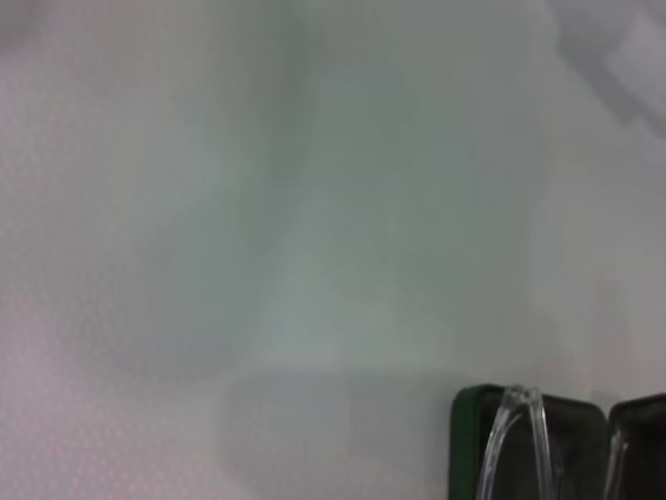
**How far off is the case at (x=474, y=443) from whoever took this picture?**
23.8 cm

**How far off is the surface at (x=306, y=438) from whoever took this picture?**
22.5 cm

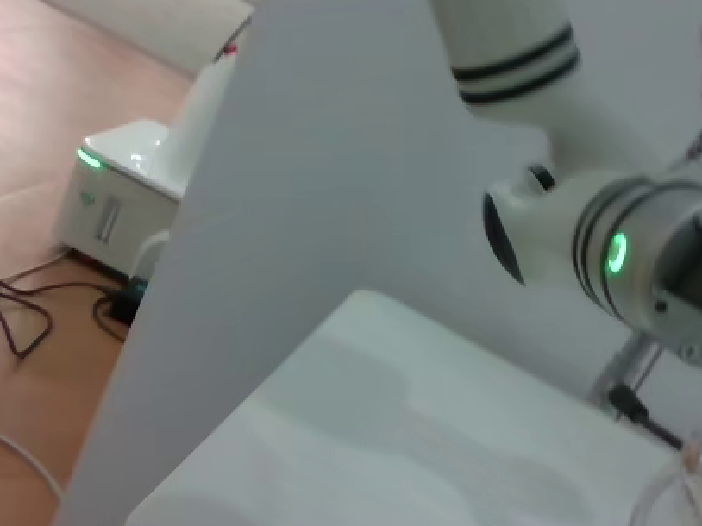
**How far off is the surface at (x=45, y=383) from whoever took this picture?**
188.7 cm

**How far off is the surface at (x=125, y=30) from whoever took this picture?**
452.0 cm

